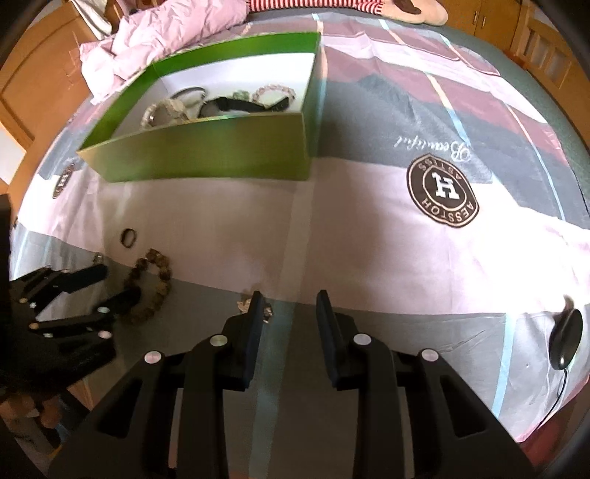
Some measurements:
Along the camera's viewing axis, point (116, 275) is 18 centimeters out.
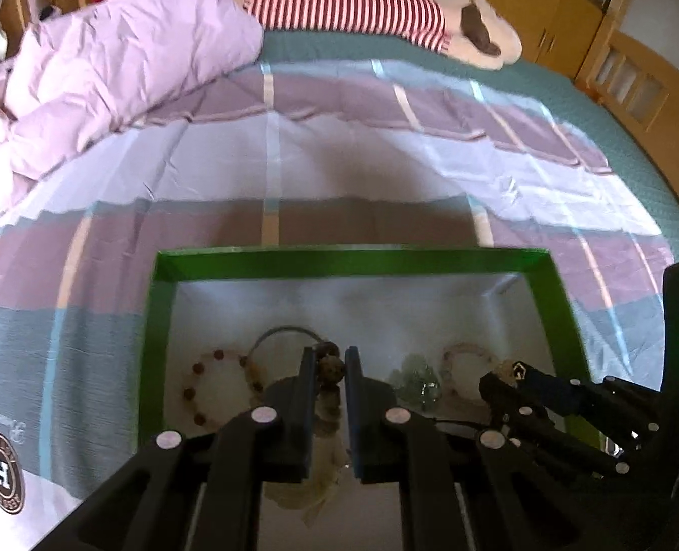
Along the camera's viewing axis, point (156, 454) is 6 centimeters out.
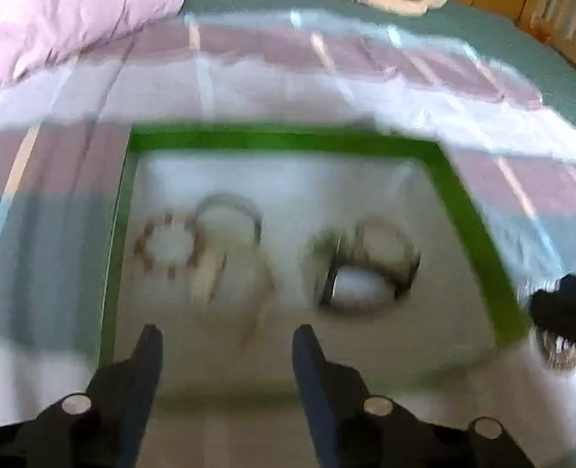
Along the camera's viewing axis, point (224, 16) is 61 centimeters out.
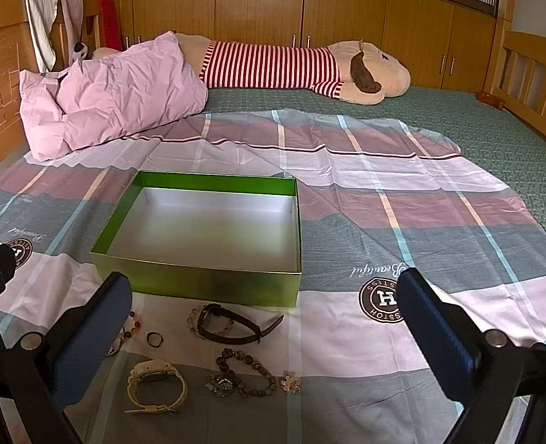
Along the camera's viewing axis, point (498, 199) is 62 centimeters out.
